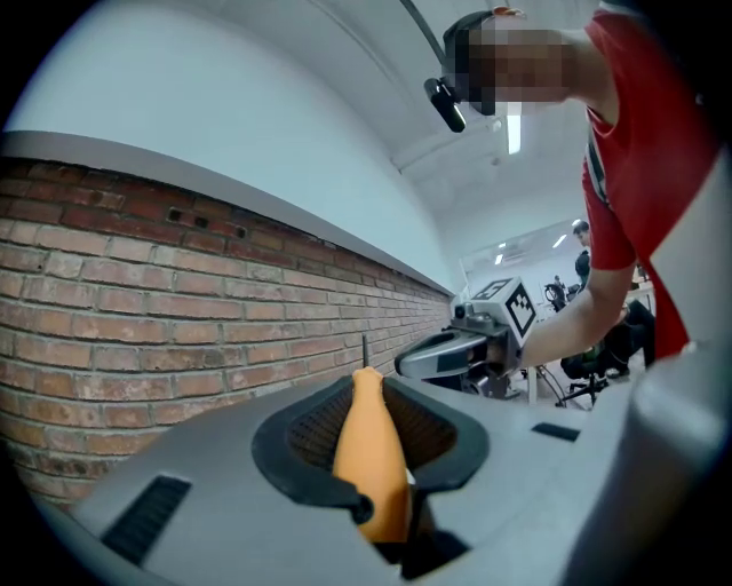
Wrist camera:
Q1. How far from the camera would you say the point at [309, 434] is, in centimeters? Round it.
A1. 7 centimeters

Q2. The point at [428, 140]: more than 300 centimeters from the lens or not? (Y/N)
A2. N

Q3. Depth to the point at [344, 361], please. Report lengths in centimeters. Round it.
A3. 65 centimeters

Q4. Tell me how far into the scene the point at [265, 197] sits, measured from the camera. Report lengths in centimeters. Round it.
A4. 40 centimeters

